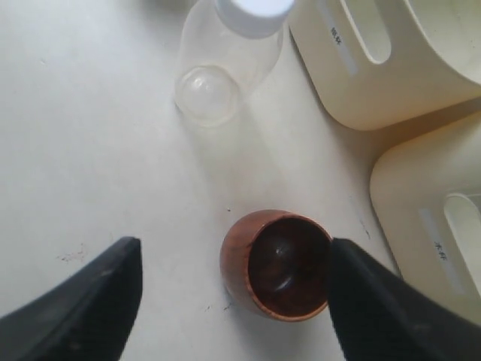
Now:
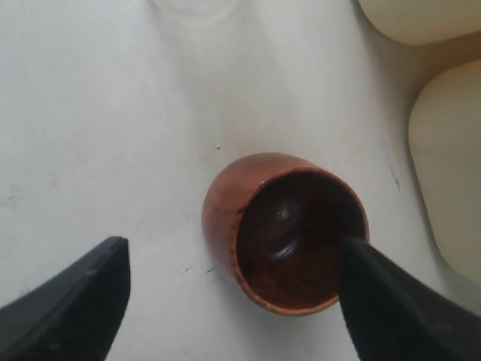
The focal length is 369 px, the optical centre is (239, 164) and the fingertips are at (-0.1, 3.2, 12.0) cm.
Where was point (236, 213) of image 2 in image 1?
[247, 246]
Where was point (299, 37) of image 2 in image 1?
[283, 130]
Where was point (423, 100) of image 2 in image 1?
[377, 168]
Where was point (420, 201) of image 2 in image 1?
[387, 247]
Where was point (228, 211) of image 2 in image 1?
[240, 248]
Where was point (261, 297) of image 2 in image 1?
[267, 308]
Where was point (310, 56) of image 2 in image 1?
[292, 142]
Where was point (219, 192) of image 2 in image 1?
[233, 237]
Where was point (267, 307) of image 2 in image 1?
[272, 316]
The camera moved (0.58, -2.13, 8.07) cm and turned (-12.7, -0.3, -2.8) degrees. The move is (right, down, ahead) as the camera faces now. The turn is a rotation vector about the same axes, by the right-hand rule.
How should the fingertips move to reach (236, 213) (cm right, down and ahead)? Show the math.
Match in image 1: (247, 246)
Lens distortion: small
Corrected for the turn = (247, 246) rotated by (12.7, 0.3, 2.8) degrees = (247, 163)
Shift in y = 163 - 213 = -50 px
Pixels from centre = 163 - 164 = -1 px
Depth = (focal length * move down - pixels from centre * move ahead) / shift = (369 * (-2.13) - (-1) * 8.07) / (-50) = (-785.97 - (-8.07)) / (-50) = -777.9 / (-50) = 15.6 cm
Right of the camera = (x - centre x) * depth / focal length = (236 - 239) * 15.6 / 369 = -0.1 cm
Down from the camera = (y - centre y) * depth / focal length = (213 - 164) * 15.6 / 369 = 2.1 cm
From the fingertips = (right, down, depth) - fingertips = (-0.1, 2.1, 15.6) - (-0.1, 3.2, 12.0) = (0.0, -1.1, 3.6) cm
Would the fingertips close on that exact spot? no
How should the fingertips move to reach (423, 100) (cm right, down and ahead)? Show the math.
Match in image 1: (377, 168)
Lens distortion: small
Corrected for the turn = (377, 168) rotated by (12.7, 0.3, 2.8) degrees = (384, 92)
Shift in x = 384 - 423 = -39 px
Pixels from centre = 384 - 239 = 145 px
Depth = (focal length * move right - pixels from centre * move ahead) / shift = (369 * 0.58 - 145 * 8.07) / (-39) = (214.02 - 1170.15) / (-39) = -956.13 / (-39) = 24.5 cm
Right of the camera = (x - centre x) * depth / focal length = (423 - 239) * 24.5 / 369 = 12.2 cm
Down from the camera = (y - centre y) * depth / focal length = (100 - 164) * 24.5 / 369 = -4.2 cm
From the fingertips = (right, down, depth) - fingertips = (12.2, -4.2, 24.5) - (-0.1, 3.2, 12.0) = (12.3, -7.4, 12.5) cm
Would the fingertips close on that exact spot? no
